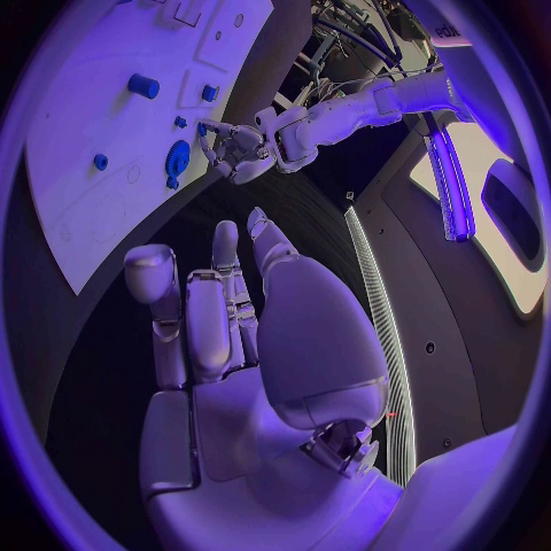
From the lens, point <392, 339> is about 1.17 m away.
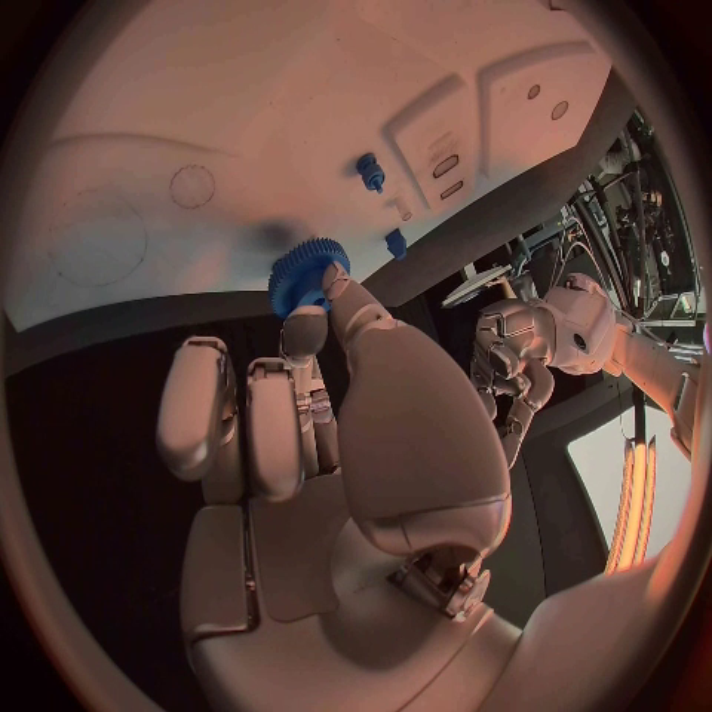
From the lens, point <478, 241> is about 0.35 m away.
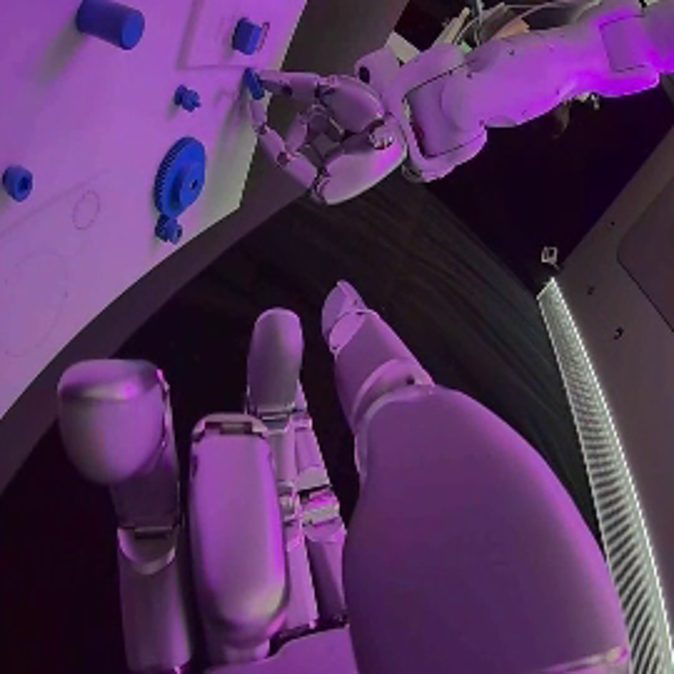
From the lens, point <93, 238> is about 0.22 m away.
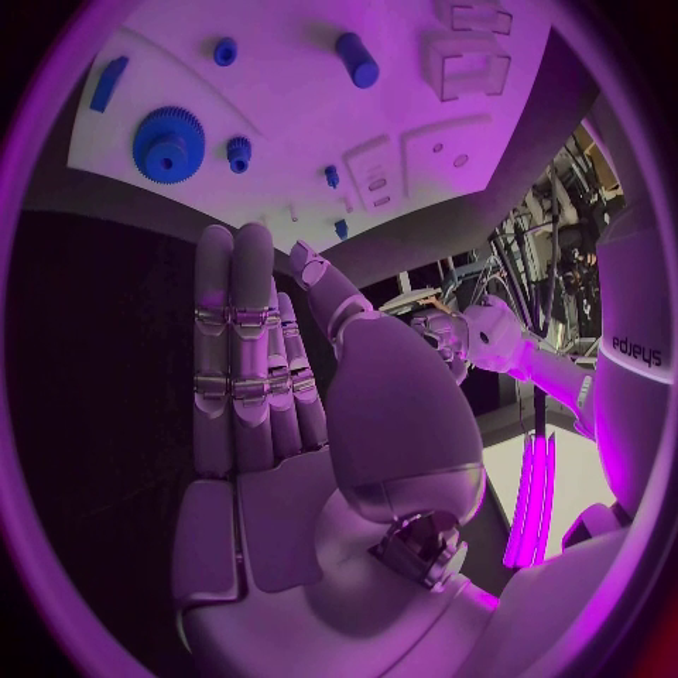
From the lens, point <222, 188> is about 0.16 m away.
